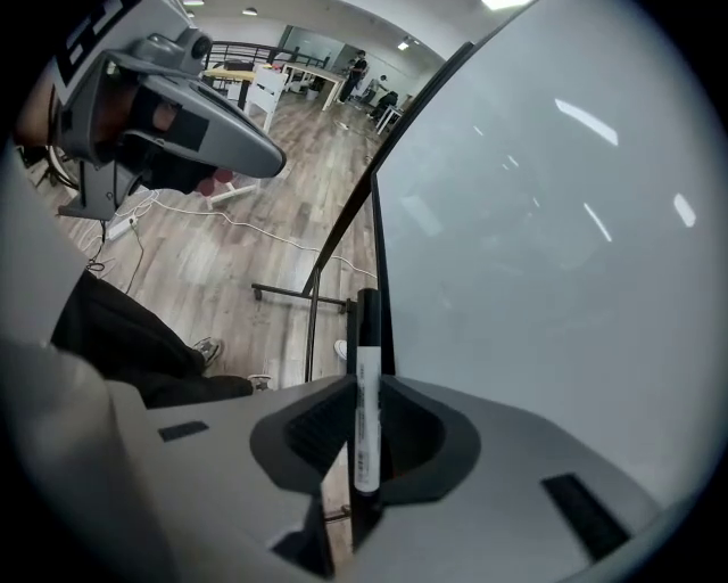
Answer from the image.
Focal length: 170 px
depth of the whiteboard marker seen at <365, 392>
10.6 centimeters

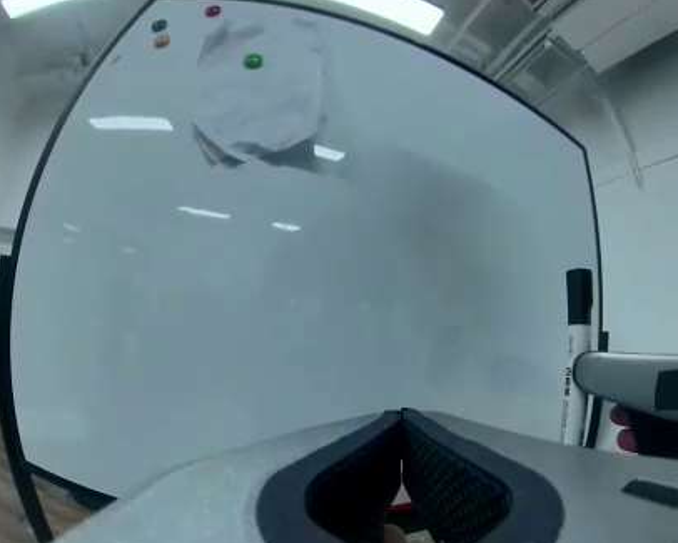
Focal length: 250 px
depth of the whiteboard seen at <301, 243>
33.4 centimeters

